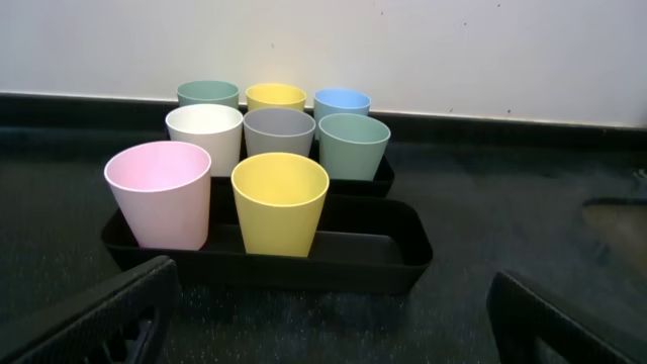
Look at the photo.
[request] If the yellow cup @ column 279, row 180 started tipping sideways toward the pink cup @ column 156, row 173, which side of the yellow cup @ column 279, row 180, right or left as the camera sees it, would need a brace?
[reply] left
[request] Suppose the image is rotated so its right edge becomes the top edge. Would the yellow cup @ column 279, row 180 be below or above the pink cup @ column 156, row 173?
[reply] above
